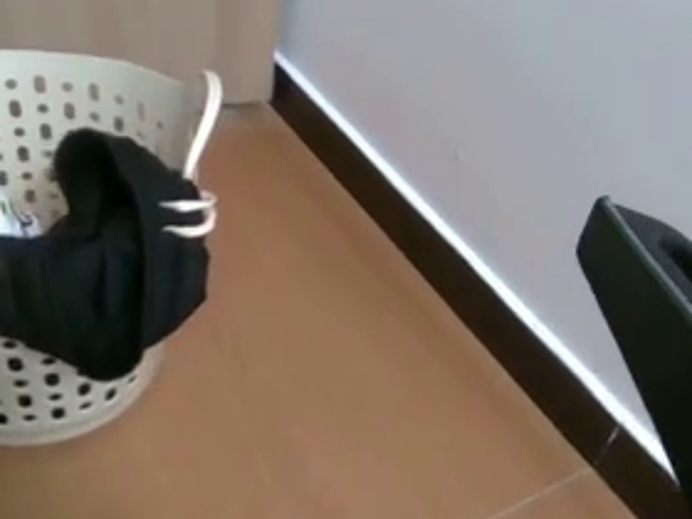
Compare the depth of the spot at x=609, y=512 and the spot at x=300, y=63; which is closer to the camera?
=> spot at x=609, y=512
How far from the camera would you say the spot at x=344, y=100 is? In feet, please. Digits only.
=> 4.1
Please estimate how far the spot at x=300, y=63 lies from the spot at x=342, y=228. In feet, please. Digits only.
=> 1.0
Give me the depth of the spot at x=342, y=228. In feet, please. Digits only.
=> 4.1
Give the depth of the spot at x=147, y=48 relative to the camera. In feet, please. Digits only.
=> 4.0
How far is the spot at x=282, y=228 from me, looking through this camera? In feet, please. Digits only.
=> 4.0
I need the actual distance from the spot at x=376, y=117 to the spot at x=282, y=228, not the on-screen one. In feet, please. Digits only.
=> 0.7
